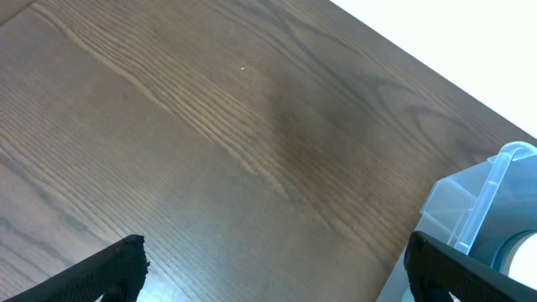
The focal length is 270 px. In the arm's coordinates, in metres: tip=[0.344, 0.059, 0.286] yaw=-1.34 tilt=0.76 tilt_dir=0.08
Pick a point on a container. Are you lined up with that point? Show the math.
Container: at (480, 206)
Spot straight below the gripper: (236, 236)
Gap right in the picture ≈ 0.253 m
Gap up in the picture ≈ 0.034 m
Picture right, in the arm's axes = (cos(yaw), sin(yaw)) = (cos(-1.34), sin(-1.34)) = (0.229, -0.973)
Picture up, in the arm's axes = (-sin(yaw), cos(yaw)) = (0.973, 0.229)
Move = gap right * picture right + gap up * picture up = 0.253 * (0.229, -0.973) + 0.034 * (0.973, 0.229) = (0.091, -0.238) m
Goal = tip + move = (0.344, 0.059) + (0.091, -0.238) = (0.435, -0.179) m
Distance to move = sqrt(0.091^2 + (-0.238)^2) = 0.255 m
Lined up (within 0.02 m)? 0.255 >= 0.02, so no
